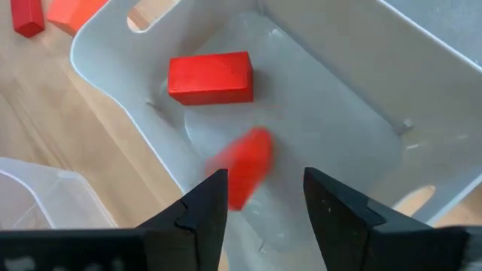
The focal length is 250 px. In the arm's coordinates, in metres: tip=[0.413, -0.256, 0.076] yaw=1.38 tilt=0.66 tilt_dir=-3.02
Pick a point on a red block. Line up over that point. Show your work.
Red block: pixel (241, 175)
Spot straight below the gripper: (284, 187)
Gap right in the picture ≈ -0.027 m
Gap up in the picture ≈ 0.007 m
Picture right, in the arm's axes = (cos(yaw), sin(yaw)) = (cos(1.38), sin(1.38)) = (0.190, 0.982)
Picture up, in the arm's axes = (-sin(yaw), cos(yaw)) = (-0.982, 0.190)
Move = gap right × picture right + gap up × picture up = -0.027 × (0.190, 0.982) + 0.007 × (-0.982, 0.190) = (-0.012, -0.025) m
Target = tip + move = (0.413, -0.256) + (-0.012, -0.025) = (0.401, -0.281) m
Distance to move = √((-0.012)² + (-0.025)²) = 0.028 m
Lined up to begin with (within 0.02 m)? 0.028 ≥ 0.02, so no
